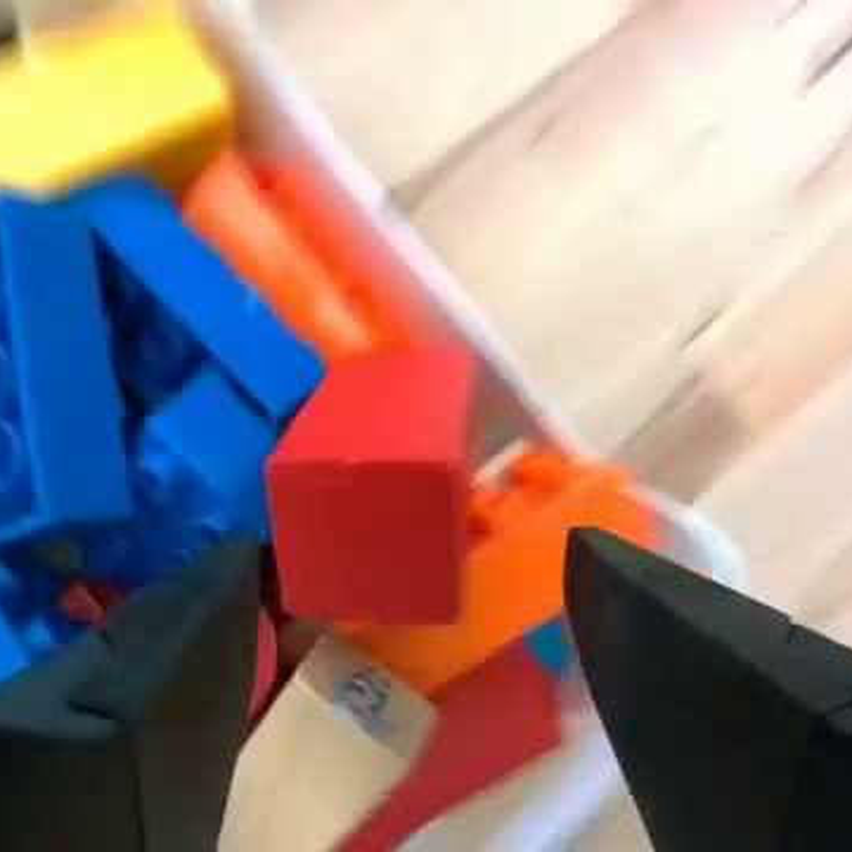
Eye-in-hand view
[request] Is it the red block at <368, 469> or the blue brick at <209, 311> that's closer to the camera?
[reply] the red block
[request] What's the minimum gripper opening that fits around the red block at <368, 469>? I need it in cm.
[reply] Looks like 3.2 centimeters.
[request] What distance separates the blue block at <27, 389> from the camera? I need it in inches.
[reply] I'd say 5.3 inches.
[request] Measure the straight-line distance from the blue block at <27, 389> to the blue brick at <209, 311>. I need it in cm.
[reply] It comes to 4.2 centimeters.
